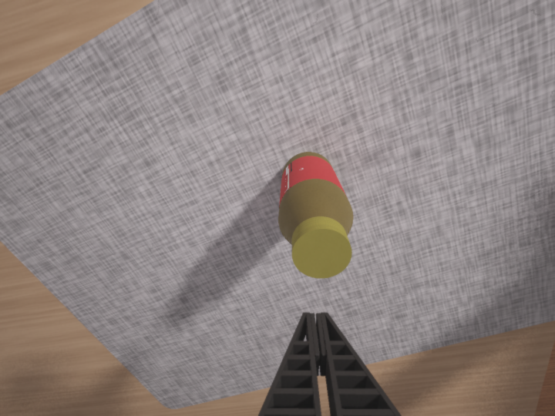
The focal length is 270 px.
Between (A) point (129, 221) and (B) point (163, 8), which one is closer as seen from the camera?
(B) point (163, 8)

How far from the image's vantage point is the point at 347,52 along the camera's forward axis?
8.02 inches

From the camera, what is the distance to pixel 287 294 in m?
0.31

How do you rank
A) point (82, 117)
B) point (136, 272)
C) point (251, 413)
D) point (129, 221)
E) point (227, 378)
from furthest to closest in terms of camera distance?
point (251, 413)
point (227, 378)
point (136, 272)
point (129, 221)
point (82, 117)

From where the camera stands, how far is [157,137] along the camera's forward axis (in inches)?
9.33

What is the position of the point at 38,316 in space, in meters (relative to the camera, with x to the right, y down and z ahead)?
(-0.298, 0.135, 0.339)

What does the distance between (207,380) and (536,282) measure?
0.41 m

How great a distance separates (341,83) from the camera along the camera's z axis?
213 millimetres

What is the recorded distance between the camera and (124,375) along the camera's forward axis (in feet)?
1.25

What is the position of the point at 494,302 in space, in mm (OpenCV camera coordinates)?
(238, 104, 298)

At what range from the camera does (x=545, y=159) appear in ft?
0.76

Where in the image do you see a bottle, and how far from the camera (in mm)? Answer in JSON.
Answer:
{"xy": [315, 216], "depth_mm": 145}

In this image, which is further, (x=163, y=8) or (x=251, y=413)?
(x=251, y=413)

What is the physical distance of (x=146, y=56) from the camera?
0.691ft

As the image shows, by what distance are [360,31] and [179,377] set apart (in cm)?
44.9

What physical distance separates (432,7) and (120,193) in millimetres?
297

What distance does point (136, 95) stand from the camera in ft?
0.73

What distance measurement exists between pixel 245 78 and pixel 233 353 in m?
0.32
